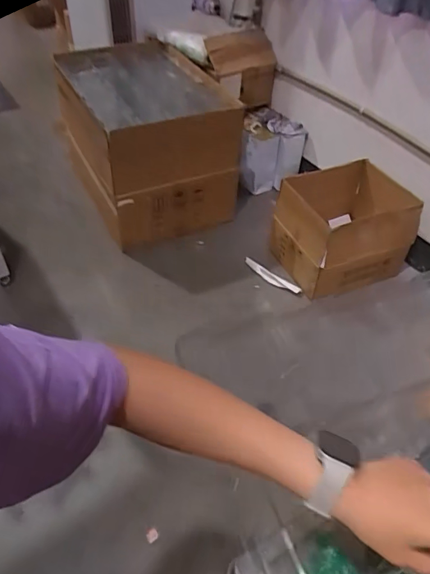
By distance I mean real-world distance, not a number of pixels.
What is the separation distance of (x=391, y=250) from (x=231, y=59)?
0.936 metres

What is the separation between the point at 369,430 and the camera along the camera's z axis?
1.839 feet

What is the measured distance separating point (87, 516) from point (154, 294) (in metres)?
0.770

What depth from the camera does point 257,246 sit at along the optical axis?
5.449 feet

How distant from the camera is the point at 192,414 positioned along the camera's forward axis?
39.1 cm

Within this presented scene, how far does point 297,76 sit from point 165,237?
0.760 meters

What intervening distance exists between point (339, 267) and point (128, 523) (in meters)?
0.928

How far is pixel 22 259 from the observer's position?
4.936 feet

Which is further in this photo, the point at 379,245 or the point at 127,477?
the point at 379,245

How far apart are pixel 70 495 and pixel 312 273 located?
0.936 m

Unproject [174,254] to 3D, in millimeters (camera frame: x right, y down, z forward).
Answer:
(-141, -114, 1579)

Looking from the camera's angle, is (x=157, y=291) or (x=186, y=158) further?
(x=157, y=291)

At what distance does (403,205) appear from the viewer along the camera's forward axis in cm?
139.5

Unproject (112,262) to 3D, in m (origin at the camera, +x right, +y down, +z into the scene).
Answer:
(-0.370, -0.090, 1.620)

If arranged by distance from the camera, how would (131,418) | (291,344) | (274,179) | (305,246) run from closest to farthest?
(131,418)
(291,344)
(305,246)
(274,179)

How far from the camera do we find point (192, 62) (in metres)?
1.610

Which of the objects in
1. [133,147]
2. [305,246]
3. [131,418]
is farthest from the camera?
[305,246]

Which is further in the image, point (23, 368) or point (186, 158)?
point (186, 158)

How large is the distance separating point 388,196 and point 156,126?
748 millimetres

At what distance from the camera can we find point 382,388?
0.559 meters

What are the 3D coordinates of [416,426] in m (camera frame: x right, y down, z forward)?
(0.252, 0.173, 0.559)

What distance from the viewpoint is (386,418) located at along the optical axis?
558 millimetres

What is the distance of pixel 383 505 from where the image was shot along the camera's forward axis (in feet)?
1.252
